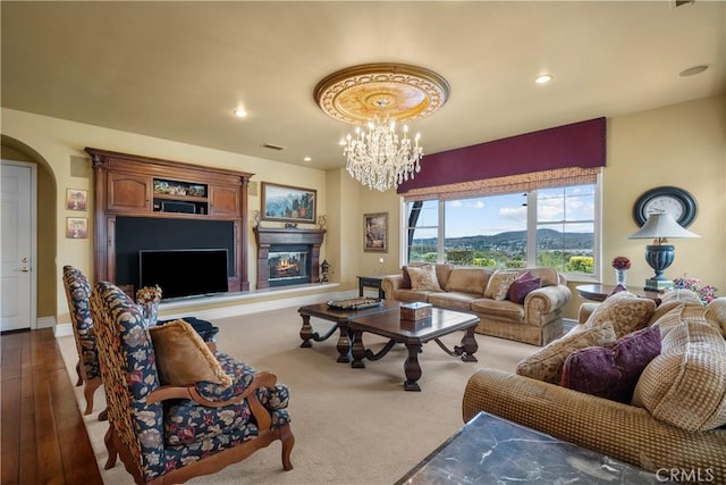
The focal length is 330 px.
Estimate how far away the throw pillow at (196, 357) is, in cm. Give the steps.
Endpoints: (159, 377), (231, 377)
Actual size ≈ 32.2 cm
Size in pixels = 231 − 159 = 72 px
Distance from the camera = focal length × actual size / size in pixels = 330 × 32.2 / 72 = 147.6 cm
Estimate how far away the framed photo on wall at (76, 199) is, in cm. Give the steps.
Endpoints: (77, 189), (77, 210)
Actual size ≈ 29.4 cm
Size in pixels = 210 − 189 = 21 px
Distance from the camera = focal length × actual size / size in pixels = 330 × 29.4 / 21 = 462.0 cm
